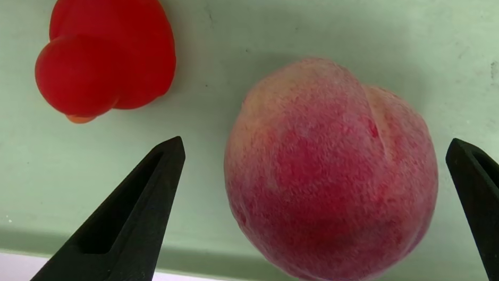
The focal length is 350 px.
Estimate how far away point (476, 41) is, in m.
0.130
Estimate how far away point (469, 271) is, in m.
0.177
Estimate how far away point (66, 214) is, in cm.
18.4
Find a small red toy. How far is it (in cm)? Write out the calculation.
Position in the image: (105, 62)
Edge pixels: (36, 61), (169, 24)
Size in the image = √((169 − 36)² + (61 − 24)²) = 138 px
Real size ≈ 4.3 cm
Depth = focal length × real size / size in the image = 350 × 4.3 / 138 = 10.9 cm
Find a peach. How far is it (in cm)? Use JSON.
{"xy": [332, 163], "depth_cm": 8.0}
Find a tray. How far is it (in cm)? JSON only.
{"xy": [490, 44], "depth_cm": 13.1}
